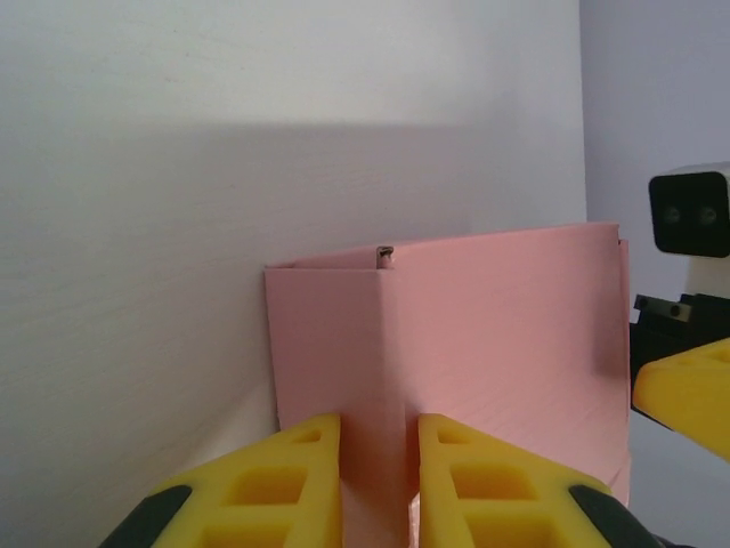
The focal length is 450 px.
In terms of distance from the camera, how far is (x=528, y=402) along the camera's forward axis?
0.116m

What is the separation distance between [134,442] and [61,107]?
5.9 centimetres

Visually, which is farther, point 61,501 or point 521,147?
point 521,147

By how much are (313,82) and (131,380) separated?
0.090m

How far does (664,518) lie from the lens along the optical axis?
71.3 cm

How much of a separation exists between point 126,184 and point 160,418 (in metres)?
0.044

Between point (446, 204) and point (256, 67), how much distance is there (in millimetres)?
118

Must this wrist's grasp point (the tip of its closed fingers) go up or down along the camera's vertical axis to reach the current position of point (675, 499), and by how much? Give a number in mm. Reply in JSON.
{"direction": "down", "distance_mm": 321}

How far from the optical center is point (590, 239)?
0.491 feet

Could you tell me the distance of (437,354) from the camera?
87 millimetres

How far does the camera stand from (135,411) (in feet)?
0.267

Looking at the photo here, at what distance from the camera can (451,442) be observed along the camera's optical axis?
8.0 cm

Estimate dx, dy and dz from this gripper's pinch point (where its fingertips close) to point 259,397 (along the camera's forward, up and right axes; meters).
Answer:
(0.014, 0.005, -0.026)

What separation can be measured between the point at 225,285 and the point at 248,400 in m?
0.028

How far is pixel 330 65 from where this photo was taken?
0.131m

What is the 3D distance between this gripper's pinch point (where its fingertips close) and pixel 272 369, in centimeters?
3.2

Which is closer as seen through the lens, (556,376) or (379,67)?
(556,376)

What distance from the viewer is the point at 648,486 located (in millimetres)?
718

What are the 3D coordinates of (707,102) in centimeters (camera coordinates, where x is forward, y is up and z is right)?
(52.9, 20.5, 41.4)

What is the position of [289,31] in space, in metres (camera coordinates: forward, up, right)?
(0.116, 0.064, -0.019)

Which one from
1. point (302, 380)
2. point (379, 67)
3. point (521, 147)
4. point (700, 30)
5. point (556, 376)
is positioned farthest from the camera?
point (700, 30)

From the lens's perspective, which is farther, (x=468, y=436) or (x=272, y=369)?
(x=272, y=369)

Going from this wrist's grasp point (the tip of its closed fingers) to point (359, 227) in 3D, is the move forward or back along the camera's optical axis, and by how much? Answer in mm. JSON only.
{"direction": "forward", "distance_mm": 51}

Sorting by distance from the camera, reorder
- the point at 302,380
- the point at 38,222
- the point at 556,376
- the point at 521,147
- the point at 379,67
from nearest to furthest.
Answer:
the point at 38,222 < the point at 302,380 < the point at 556,376 < the point at 379,67 < the point at 521,147

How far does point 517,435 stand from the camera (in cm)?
11.2

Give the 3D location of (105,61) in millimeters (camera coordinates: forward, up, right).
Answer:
(77, 37, -45)

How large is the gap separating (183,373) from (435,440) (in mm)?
51
